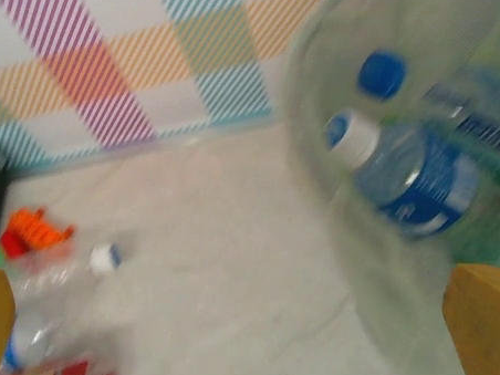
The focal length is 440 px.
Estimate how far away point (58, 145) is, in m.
0.66
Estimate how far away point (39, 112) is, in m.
0.61
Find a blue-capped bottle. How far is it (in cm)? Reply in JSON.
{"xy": [430, 189], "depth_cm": 25.5}
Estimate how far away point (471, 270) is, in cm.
8.5
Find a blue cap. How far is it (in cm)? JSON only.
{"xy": [384, 70], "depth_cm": 30.3}
